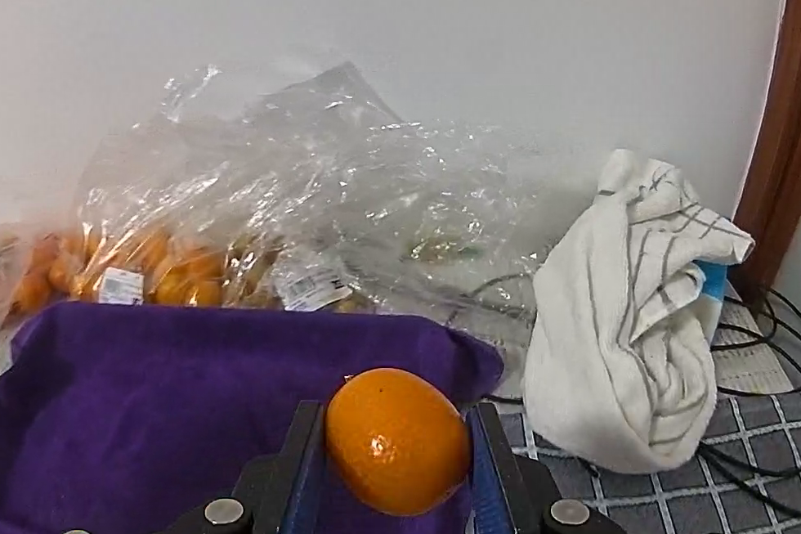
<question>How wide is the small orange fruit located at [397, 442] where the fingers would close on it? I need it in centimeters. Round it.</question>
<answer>3</answer>
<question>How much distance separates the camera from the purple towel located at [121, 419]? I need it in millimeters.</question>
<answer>322</answer>
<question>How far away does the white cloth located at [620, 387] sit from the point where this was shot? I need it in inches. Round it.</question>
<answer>10</answer>
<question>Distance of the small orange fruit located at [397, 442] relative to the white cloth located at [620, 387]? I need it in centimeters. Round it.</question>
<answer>21</answer>
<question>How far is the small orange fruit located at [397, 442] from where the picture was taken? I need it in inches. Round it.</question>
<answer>4</answer>
